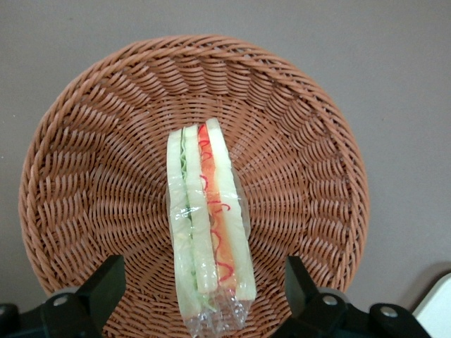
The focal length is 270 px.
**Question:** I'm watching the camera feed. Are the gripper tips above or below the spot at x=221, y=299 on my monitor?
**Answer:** above

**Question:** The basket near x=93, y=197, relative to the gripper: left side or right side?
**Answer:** left

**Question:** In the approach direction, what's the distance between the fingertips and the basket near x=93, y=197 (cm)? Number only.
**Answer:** 10.9

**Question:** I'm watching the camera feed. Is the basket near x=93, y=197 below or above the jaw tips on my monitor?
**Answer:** above

